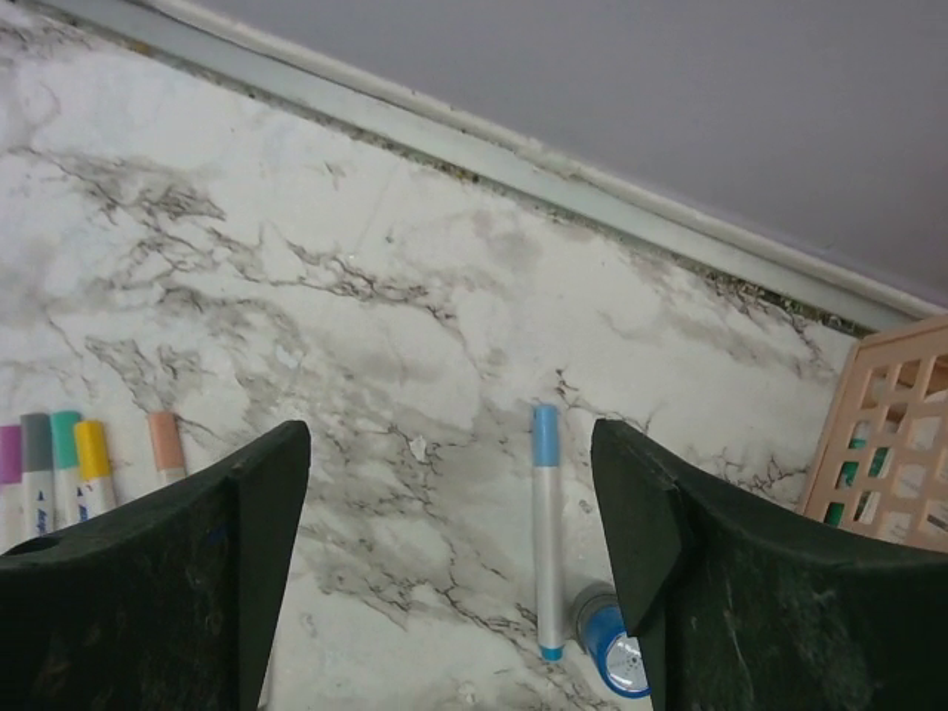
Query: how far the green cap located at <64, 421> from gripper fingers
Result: Approximately 260 millimetres.
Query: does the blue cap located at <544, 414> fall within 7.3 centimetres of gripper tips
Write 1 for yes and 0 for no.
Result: 0
